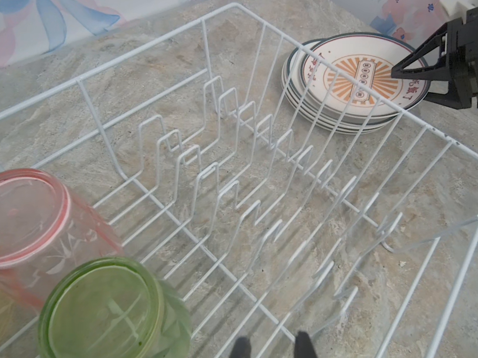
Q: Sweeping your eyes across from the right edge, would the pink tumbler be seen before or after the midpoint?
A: After
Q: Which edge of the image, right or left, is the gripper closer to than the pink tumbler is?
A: Right
